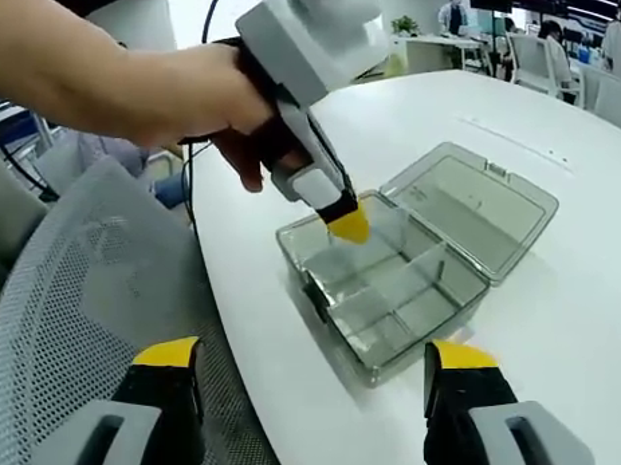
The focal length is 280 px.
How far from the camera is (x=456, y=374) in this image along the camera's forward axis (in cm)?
8.0

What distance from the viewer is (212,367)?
0.214 meters

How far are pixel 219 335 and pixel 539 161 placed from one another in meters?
0.561

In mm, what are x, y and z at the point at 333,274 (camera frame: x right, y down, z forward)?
(23, 41, 279)

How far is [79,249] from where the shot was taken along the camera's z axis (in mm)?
184

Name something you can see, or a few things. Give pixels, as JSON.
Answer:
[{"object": "mesh chair", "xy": [81, 294]}]

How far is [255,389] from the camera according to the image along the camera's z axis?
198mm

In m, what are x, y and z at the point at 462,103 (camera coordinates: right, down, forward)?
(0.417, -0.345, 0.632)

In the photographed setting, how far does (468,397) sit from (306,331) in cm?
18.0

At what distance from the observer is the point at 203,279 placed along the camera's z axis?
32.4cm

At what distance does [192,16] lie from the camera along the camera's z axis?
2808 millimetres

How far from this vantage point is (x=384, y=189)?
0.299 metres

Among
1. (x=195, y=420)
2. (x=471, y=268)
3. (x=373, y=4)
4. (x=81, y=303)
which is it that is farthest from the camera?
(x=471, y=268)

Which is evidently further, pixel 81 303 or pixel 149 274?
pixel 149 274

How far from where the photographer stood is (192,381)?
81mm

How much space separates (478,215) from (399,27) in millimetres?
4434

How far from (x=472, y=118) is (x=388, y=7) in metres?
4.753
